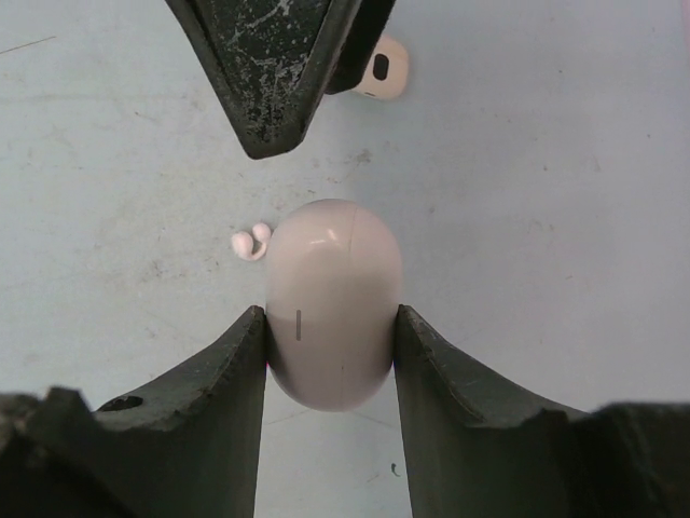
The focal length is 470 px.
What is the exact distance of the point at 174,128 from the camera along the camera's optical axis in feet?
0.964

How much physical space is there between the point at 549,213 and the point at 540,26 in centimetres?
17.5

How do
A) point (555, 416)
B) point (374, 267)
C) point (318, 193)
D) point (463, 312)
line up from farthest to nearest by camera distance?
point (463, 312) > point (318, 193) > point (374, 267) > point (555, 416)

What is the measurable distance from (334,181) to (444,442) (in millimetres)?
276

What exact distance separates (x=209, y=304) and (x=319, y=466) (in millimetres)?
140

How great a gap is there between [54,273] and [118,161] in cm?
7.6

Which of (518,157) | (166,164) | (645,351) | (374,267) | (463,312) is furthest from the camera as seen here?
(645,351)

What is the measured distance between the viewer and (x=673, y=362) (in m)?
0.505

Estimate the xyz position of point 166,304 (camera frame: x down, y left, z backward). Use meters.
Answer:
(0.029, 0.112, -0.289)

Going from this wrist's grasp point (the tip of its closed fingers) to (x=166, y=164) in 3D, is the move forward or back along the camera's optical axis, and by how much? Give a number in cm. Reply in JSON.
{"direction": "forward", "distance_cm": 14.2}

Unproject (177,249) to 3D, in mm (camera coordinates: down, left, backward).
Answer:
(-6, 107, -293)

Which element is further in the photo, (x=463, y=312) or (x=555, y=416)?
(x=463, y=312)

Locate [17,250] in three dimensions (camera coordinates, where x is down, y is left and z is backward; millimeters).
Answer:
(-5, 185, -256)

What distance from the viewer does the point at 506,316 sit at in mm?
407

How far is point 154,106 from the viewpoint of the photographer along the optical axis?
289mm

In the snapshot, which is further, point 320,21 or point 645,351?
point 645,351

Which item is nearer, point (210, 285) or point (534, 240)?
point (210, 285)

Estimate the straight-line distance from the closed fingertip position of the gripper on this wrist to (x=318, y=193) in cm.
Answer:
19.7

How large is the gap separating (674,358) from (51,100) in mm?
613

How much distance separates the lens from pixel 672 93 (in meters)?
0.518

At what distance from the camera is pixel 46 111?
0.866 feet

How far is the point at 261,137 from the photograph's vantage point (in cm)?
9.8

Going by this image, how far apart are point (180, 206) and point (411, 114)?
0.194 meters

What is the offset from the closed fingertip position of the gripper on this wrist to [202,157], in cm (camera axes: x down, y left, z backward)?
(-8.5, 8.9, -15.2)

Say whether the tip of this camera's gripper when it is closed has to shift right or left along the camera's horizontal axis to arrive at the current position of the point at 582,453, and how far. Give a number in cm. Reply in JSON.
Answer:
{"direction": "right", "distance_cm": 2.7}

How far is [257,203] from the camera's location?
12.42 inches

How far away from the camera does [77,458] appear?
0.143 feet
